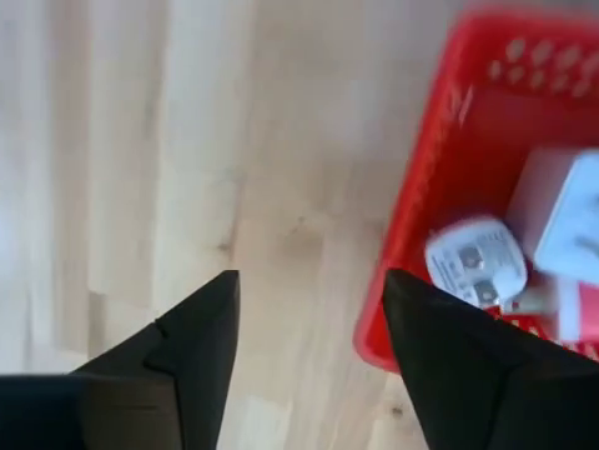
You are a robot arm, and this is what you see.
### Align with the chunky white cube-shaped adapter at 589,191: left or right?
Right

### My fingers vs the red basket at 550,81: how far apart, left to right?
Right 8.1 centimeters

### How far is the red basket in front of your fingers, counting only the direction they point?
Around 5.0 centimeters

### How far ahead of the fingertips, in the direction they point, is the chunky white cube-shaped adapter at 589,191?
Around 1.5 centimeters

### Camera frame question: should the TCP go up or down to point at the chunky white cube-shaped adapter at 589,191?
Up

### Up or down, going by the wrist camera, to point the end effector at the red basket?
Up

